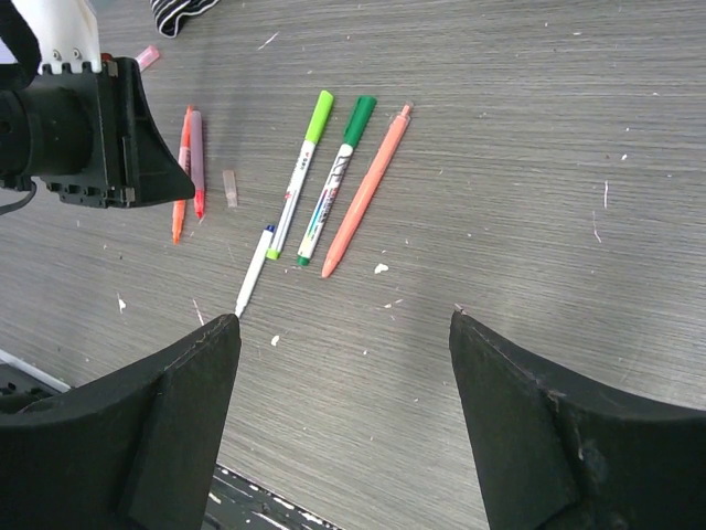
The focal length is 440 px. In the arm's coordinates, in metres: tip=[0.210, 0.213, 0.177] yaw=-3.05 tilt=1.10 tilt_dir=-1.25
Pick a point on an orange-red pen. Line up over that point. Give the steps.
Orange-red pen: at (184, 148)
Going straight down, the gripper lands at: (446, 334)
Gap right in the picture ≈ -0.239 m
Gap up in the picture ≈ 0.179 m
Picture right, in the arm's axes = (cos(yaw), sin(yaw)) = (cos(-3.05), sin(-3.05)) = (-0.996, -0.091)
Picture up, in the arm's axes = (-sin(yaw), cos(yaw)) = (0.091, -0.996)
Move = gap right × picture right + gap up × picture up = -0.239 × (-0.996, -0.091) + 0.179 × (0.091, -0.996) = (0.254, -0.157) m
Target = tip + move = (0.210, 0.213) + (0.254, -0.157) = (0.464, 0.056) m
Distance to move = √(0.254² + (-0.157)²) = 0.299 m
Lined up to begin with (within 0.02 m)? 0.299 ≥ 0.02, so no
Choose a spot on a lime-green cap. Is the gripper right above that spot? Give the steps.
Lime-green cap: at (324, 104)
Going straight down, the gripper lands at: (446, 334)
Gap right in the picture ≈ -0.085 m
Gap up in the picture ≈ 0.183 m
Picture right, in the arm's axes = (cos(yaw), sin(yaw)) = (cos(-3.05), sin(-3.05)) = (-0.996, -0.091)
Picture up, in the arm's axes = (-sin(yaw), cos(yaw)) = (0.091, -0.996)
Move = gap right × picture right + gap up × picture up = -0.085 × (-0.996, -0.091) + 0.183 × (0.091, -0.996) = (0.101, -0.175) m
Target = tip + move = (0.210, 0.213) + (0.101, -0.175) = (0.311, 0.038) m
Distance to move = √(0.101² + (-0.175)²) = 0.202 m
Lined up (within 0.02 m)? 0.202 ≥ 0.02, so no
